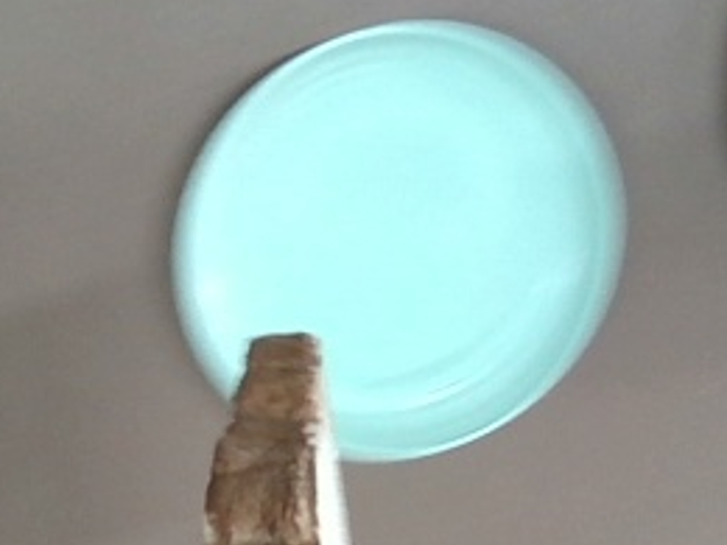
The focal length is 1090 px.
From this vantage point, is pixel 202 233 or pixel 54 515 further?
pixel 54 515

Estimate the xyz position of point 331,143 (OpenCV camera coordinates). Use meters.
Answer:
(-0.014, -0.055, 0.484)

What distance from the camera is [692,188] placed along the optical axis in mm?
537

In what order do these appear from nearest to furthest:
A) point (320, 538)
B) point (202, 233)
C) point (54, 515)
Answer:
point (320, 538)
point (202, 233)
point (54, 515)

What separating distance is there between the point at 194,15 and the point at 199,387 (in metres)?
0.166

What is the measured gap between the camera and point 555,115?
495 millimetres

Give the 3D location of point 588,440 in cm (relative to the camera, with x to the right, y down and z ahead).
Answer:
(11.7, 8.8, 56.2)

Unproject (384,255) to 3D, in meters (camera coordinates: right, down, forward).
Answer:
(0.009, -0.007, 0.504)

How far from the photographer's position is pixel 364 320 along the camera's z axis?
0.509 m

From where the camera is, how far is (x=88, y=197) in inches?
18.64

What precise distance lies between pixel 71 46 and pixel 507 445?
0.929 feet

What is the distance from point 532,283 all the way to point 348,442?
0.116 metres

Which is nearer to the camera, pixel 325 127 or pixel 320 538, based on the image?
pixel 320 538

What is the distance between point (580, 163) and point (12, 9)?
0.832 feet

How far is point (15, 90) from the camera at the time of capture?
0.456m

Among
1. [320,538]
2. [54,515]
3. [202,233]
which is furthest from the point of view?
[54,515]

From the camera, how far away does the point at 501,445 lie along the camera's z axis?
552 millimetres

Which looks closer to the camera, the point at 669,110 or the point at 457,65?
the point at 457,65

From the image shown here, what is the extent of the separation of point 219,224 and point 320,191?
48 millimetres

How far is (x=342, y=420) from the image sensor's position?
1.681 ft

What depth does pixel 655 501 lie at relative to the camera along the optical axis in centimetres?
58.2

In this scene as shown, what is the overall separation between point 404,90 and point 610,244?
0.123 meters

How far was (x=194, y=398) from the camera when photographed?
50.8 cm
